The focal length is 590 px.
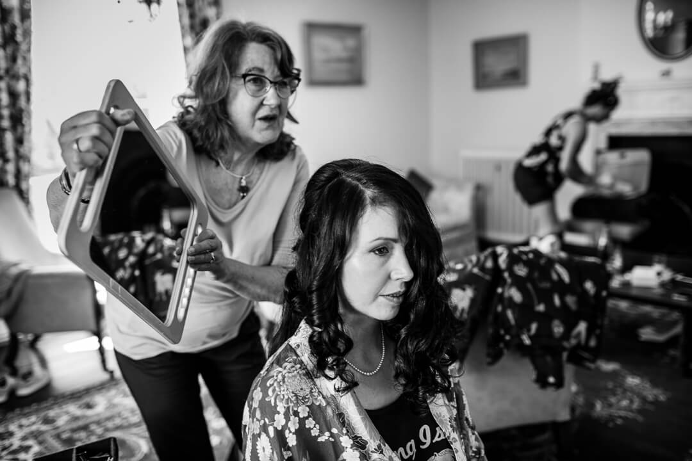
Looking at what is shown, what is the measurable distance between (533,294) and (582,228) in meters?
3.03

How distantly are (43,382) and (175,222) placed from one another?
52.8 inches

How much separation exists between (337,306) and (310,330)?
7 cm

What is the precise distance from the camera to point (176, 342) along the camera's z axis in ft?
3.32

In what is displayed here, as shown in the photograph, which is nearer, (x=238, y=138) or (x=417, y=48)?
(x=238, y=138)

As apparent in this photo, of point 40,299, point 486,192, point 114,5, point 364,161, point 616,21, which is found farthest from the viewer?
point 486,192

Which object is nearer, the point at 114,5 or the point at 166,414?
the point at 114,5

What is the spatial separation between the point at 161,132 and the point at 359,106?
14.7 feet

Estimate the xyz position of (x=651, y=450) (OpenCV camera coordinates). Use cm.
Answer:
(116, 84, 226)

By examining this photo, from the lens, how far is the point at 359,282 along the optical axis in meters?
1.04

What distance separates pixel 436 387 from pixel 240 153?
0.66m

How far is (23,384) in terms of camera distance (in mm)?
3004

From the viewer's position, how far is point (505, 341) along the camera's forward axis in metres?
1.92

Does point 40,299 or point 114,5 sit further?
point 40,299

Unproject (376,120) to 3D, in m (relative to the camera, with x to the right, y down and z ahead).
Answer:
(0.29, -1.06, 5.68)

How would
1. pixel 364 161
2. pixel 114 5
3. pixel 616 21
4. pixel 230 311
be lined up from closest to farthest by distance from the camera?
pixel 114 5
pixel 364 161
pixel 230 311
pixel 616 21

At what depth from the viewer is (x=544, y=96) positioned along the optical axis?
5215mm

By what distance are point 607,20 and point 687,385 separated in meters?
3.08

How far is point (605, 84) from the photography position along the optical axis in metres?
3.72

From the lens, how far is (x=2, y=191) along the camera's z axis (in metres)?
3.56

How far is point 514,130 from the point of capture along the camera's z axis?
548 centimetres

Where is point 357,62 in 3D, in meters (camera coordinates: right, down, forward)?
(0.11, -1.54, 5.42)

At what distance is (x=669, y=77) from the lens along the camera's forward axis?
4387 millimetres
